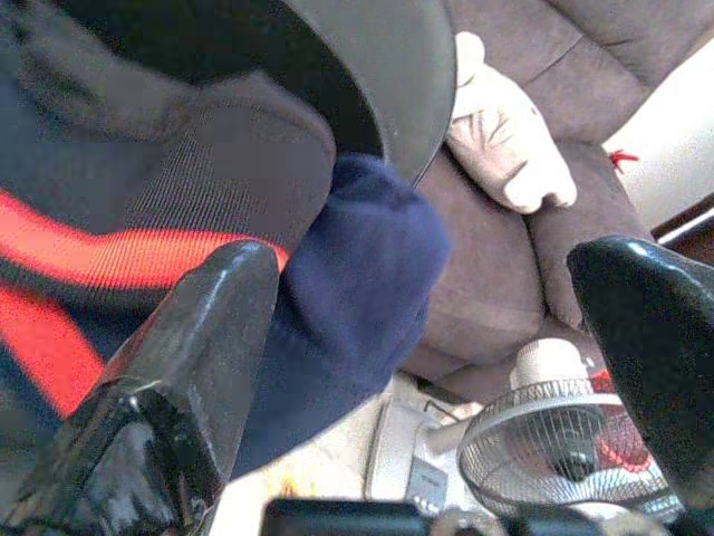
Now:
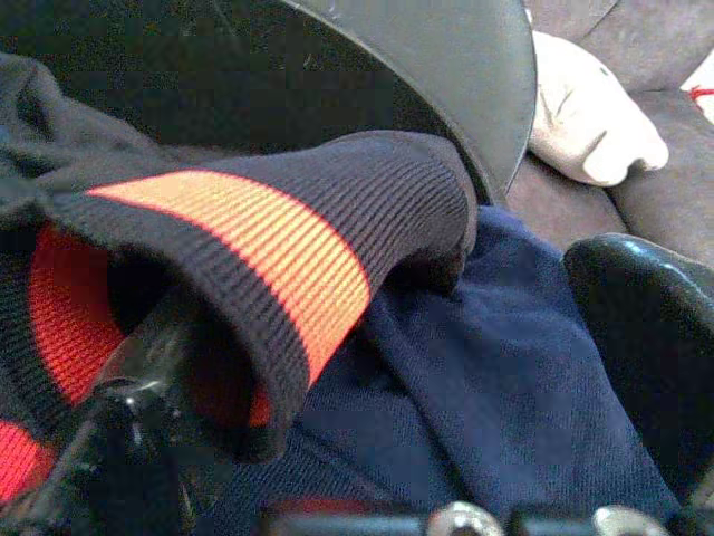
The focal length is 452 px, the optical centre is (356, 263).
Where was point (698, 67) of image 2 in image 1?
[618, 131]
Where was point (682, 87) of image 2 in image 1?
[603, 146]
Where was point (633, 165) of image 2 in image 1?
[546, 198]
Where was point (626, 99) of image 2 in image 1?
[548, 139]
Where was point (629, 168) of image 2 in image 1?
[543, 199]
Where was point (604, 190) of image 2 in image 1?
[521, 217]
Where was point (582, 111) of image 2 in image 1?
[511, 141]
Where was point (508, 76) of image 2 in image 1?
[433, 81]
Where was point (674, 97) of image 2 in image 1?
[593, 151]
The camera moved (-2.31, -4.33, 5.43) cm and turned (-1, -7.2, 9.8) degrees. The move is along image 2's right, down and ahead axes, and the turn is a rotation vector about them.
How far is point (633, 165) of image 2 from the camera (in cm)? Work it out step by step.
In image 1: (546, 198)
Lens distortion: small
With the camera's turn undone = (546, 198) rotated by (1, 7.2, -9.8) degrees = (602, 147)
Parallax in x = 602 − 633 = -31 px
Pixels from centre = 602 − 356 = 246 px
Depth = (focal length × move right − pixels from centre × move ahead) / parallax = (452 × (-2.31) − 246 × 5.43) / (-31) = (-1044.12 − 1335.78) / (-31) = -2379.9 / (-31) = 76.8 cm
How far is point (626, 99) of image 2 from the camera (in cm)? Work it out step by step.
In image 1: (548, 139)
Lens distortion: small
With the camera's turn undone = (548, 139) rotated by (1, 7.2, -9.8) degrees = (593, 84)
Parallax in x = 593 − 626 = -33 px
Pixels from centre = 593 − 356 = 237 px
Depth = (focal length × move right − pixels from centre × move ahead) / parallax = (452 × (-2.31) − 237 × 5.43) / (-33) = (-1044.12 − 1286.91) / (-33) = -2331.03 / (-33) = 70.6 cm
